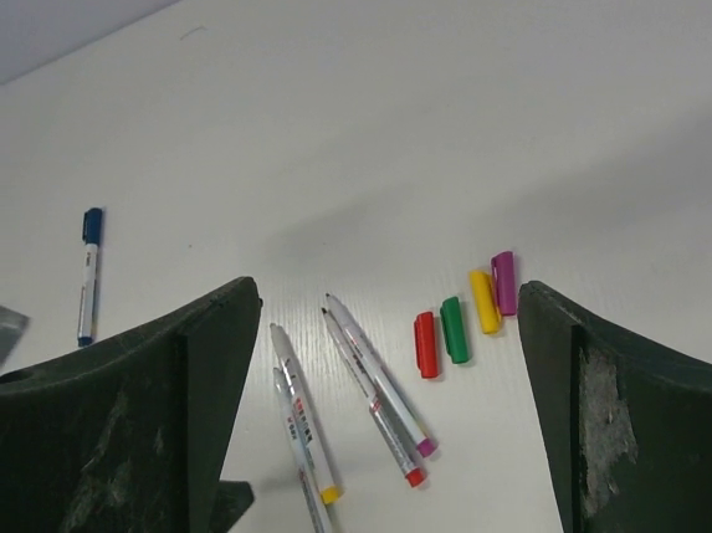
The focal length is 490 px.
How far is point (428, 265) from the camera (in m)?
0.344
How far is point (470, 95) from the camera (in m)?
0.388
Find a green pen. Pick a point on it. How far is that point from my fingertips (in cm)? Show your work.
Where the fingertips would meet: at (396, 286), depth ≈ 14.9 cm
Green pen: at (451, 308), depth ≈ 31.8 cm
Ahead = object depth - fingertip depth = 31.8 - 14.9 = 16.9 cm
Right of the fingertips ≈ 3.2 cm
Down from the fingertips ≈ 3.3 cm
Distance = √(ahead² + right² + down²) = √(16.9² + 3.2² + 3.3²) = 17.5 cm
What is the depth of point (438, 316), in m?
0.328
